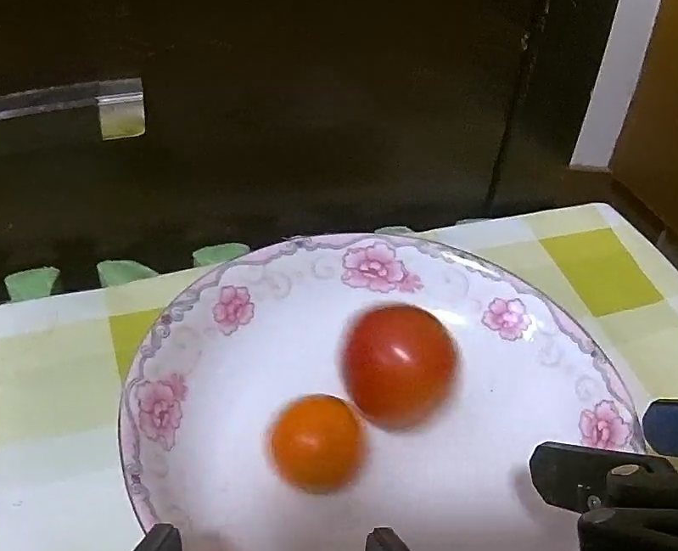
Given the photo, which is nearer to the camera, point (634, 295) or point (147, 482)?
point (147, 482)

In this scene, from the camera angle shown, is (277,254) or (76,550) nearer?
(76,550)

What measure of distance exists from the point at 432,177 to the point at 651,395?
0.154 m

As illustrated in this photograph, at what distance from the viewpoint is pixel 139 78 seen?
24.8cm

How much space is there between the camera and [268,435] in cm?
22.3

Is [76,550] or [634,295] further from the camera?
[634,295]

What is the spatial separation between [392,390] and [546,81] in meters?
0.191

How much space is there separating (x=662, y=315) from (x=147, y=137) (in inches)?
10.74

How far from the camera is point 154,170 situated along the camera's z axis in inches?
10.89

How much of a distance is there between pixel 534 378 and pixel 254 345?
0.114 m

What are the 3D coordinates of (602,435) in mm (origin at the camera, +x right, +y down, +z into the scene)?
(100, 56, 220)

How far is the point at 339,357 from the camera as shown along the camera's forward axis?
255 millimetres

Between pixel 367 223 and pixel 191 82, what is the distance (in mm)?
121

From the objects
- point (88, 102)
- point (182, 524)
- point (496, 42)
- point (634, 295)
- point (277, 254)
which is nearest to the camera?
point (182, 524)

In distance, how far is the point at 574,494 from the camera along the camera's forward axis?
0.162 metres

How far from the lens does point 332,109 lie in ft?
0.943

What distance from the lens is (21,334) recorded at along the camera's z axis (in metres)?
0.251

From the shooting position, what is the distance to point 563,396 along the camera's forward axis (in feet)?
0.788

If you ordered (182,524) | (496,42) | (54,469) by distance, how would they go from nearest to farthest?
(182,524)
(54,469)
(496,42)

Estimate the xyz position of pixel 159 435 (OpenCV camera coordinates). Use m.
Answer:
(-0.059, 0.052, 0.198)

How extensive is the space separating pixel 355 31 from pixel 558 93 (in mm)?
118

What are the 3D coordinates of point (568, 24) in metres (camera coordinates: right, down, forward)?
(0.116, -0.130, 0.290)

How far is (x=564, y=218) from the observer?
0.356 meters
